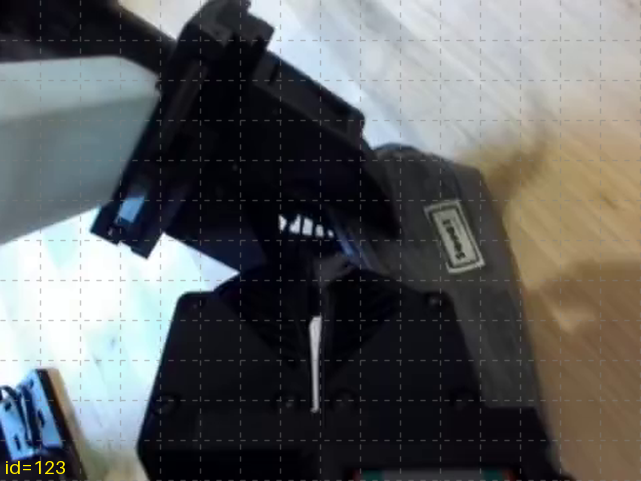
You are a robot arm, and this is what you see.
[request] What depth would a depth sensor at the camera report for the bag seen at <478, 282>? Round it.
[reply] approximately 0.24 metres
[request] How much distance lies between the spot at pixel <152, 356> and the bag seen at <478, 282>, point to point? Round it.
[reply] approximately 0.27 metres
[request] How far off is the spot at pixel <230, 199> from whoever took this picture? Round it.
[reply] approximately 0.20 metres
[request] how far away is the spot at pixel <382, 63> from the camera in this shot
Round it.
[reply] approximately 0.34 metres
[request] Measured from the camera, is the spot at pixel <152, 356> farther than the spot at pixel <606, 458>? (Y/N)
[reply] Y
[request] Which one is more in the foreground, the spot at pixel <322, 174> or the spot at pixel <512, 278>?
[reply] the spot at pixel <322, 174>
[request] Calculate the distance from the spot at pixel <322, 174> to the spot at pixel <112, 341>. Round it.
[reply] approximately 0.31 metres
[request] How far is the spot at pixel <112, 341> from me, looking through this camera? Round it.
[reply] approximately 0.42 metres
